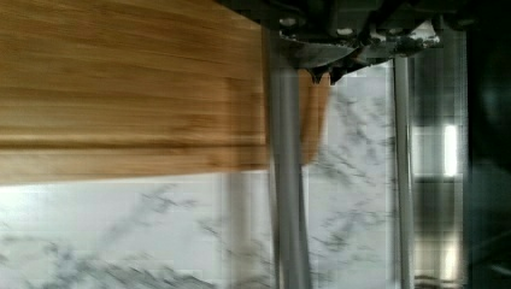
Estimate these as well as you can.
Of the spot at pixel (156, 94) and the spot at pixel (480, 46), the spot at pixel (156, 94) is lower.
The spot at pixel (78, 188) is 0 mm above the counter.
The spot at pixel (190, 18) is 20 mm above the counter.
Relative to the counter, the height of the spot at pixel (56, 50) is 20 mm.
